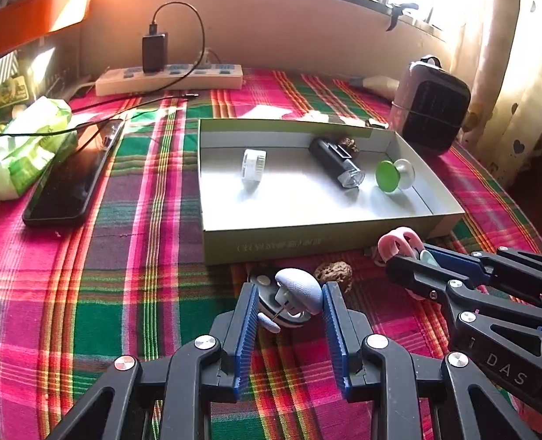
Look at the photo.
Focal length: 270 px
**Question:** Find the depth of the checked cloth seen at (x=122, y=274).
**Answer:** Approx. 17 cm.

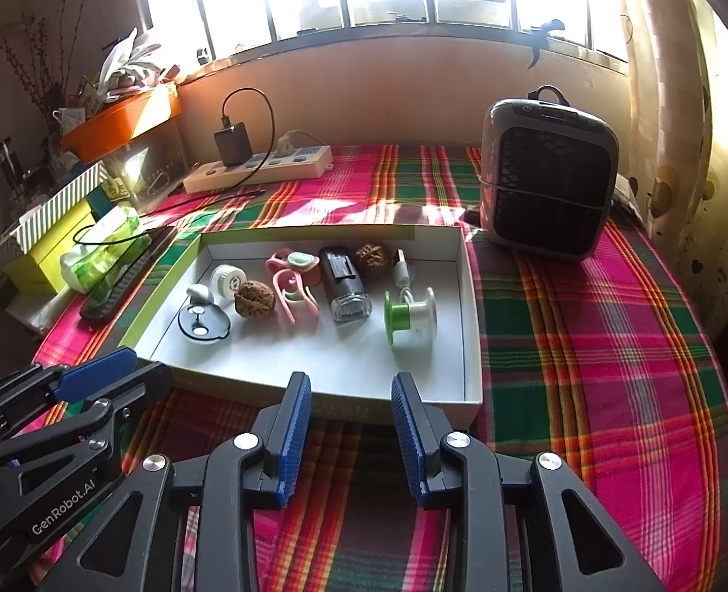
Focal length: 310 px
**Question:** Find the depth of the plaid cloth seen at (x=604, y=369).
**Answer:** Approx. 17 cm.

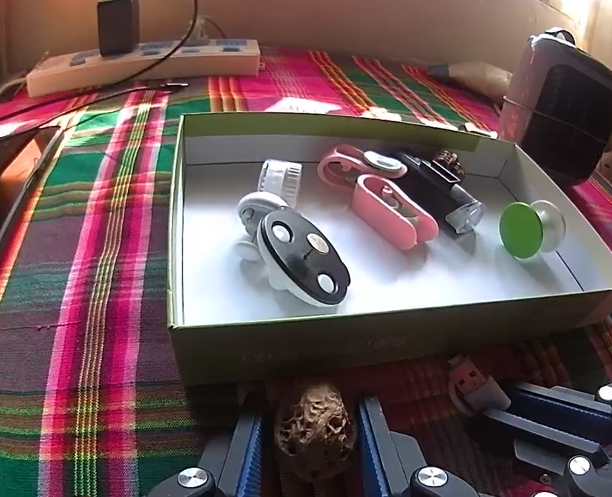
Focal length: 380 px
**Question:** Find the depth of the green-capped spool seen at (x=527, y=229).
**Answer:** Approx. 20 cm.

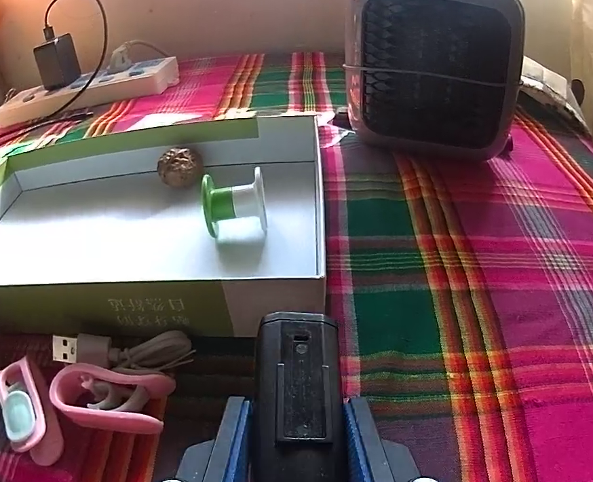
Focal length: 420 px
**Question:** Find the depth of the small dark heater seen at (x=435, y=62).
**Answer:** Approx. 24 cm.

